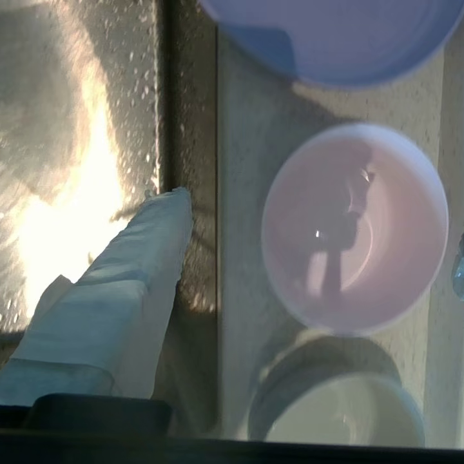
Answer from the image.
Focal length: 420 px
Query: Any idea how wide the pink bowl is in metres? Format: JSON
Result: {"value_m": 0.120}
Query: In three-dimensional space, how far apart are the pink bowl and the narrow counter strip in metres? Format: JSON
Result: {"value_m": 0.091}
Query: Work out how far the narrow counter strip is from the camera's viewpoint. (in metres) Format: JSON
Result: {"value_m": 0.265}
